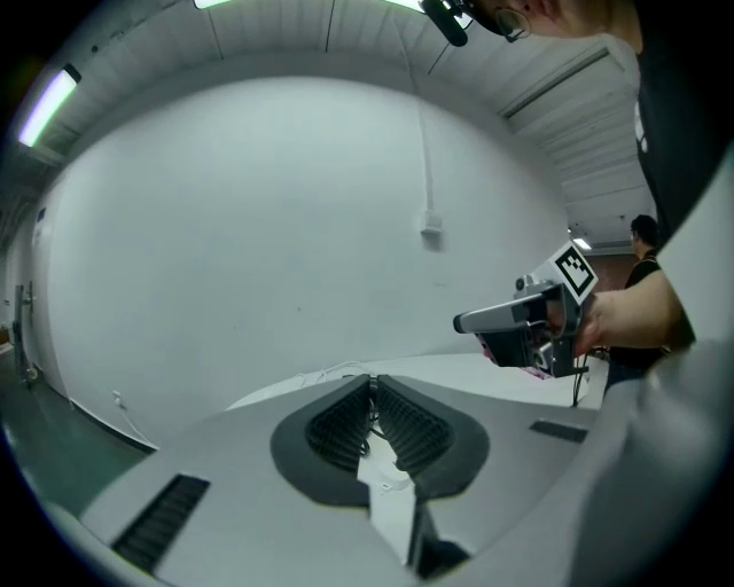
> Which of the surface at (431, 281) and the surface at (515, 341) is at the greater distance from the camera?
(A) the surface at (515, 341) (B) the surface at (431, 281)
B
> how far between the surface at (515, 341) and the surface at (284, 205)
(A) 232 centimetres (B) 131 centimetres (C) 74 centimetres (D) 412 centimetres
C
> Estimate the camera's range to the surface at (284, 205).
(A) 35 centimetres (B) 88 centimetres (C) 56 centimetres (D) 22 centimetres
C
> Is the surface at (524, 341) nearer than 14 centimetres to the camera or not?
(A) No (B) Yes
A
